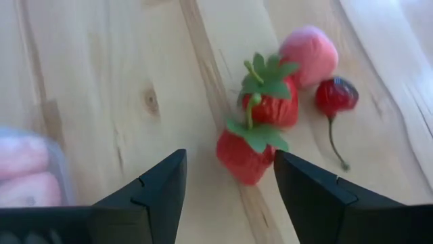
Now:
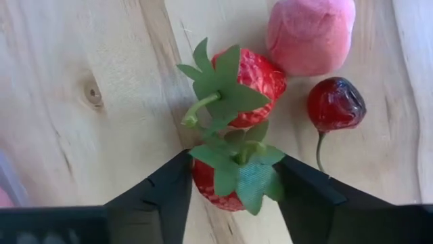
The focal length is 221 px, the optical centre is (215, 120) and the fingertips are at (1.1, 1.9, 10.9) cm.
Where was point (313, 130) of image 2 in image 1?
[323, 123]
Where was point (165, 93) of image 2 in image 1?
[207, 98]
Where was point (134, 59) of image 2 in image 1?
[185, 75]
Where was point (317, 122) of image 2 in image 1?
[326, 107]
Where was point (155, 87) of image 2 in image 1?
[200, 94]
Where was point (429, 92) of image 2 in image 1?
[400, 89]
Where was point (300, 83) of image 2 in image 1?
[307, 89]
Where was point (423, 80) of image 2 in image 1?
[392, 81]
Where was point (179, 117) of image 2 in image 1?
[217, 115]
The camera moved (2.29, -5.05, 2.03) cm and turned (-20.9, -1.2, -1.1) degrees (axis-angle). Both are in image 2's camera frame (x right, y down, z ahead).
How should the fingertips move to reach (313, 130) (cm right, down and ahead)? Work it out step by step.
Same point in image 1: (323, 123)
Lens distortion: small
Corrected for the turn = (323, 123) rotated by (20.9, 1.2, 1.1) degrees = (337, 41)
Disparity in y = 41 - 130 = -89 px
Pixels from centre = 41 - 120 = -79 px
Depth = (focal length × move down - pixels from centre × move ahead) / disparity = (221 × (-5.05) - (-79) × 2.03) / (-89) = (-1116.05 - (-160.37)) / (-89) = -955.68 / (-89) = 10.7 cm
Right of the camera = (x - centre x) × depth / focal length = (313 - 215) × 10.7 / 221 = 4.7 cm
Down from the camera = (y - centre y) × depth / focal length = (130 - 120) × 10.7 / 221 = 0.5 cm
Offset = (right, down, depth) - fingertips = (4.7, 0.5, 10.7) - (1.1, 1.9, 10.9) = (3.6, -1.4, -0.2) cm
Between the fingers? maybe
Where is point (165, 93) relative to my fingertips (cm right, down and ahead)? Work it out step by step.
Same point in image 1: (207, 98)
Lens distortion: small
Corrected for the turn = (207, 98) rotated by (20.9, 1.2, 1.1) degrees = (212, 9)
Disparity in y = 9 - 93 = -84 px
Pixels from centre = 9 - 120 = -111 px
Depth = (focal length × move down - pixels from centre × move ahead) / disparity = (221 × (-5.05) - (-111) × 2.03) / (-84) = (-1116.05 - (-225.33)) / (-84) = -890.72 / (-84) = 10.6 cm
Right of the camera = (x - centre x) × depth / focal length = (165 - 215) × 10.6 / 221 = -2.4 cm
Down from the camera = (y - centre y) × depth / focal length = (93 - 120) × 10.6 / 221 = -1.3 cm
Offset = (right, down, depth) - fingertips = (-2.4, -1.3, 10.6) - (1.1, 1.9, 10.9) = (-3.5, -3.2, -0.3) cm
Between the fingers? no
